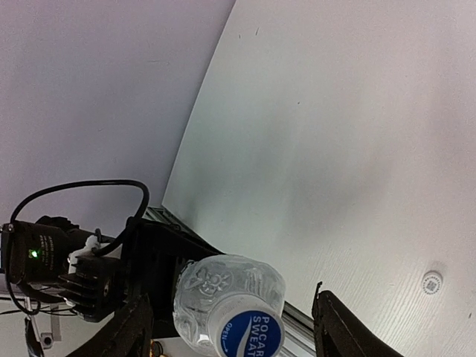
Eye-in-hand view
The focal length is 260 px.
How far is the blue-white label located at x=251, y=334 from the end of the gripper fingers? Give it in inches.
approx 0.5 in
